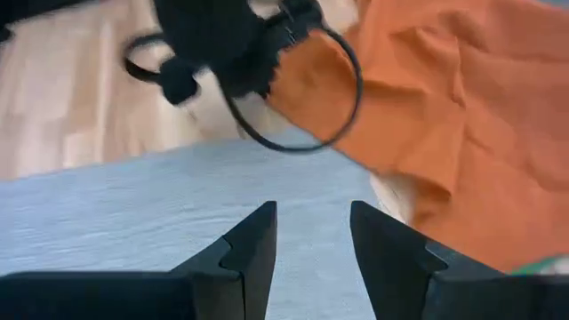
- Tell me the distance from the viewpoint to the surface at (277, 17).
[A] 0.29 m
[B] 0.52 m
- [A]
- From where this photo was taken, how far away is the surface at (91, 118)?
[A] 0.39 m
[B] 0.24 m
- [A]
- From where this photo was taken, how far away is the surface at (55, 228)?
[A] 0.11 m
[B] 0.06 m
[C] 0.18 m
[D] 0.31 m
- [D]
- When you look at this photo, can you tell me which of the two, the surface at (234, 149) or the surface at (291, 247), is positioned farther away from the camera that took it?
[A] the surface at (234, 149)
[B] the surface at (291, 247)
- [A]
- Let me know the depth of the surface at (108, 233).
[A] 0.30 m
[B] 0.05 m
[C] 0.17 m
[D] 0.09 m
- [A]
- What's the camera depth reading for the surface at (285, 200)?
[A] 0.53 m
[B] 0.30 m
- [B]
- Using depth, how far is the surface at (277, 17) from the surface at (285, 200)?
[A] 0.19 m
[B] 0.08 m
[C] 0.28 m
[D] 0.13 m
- [A]
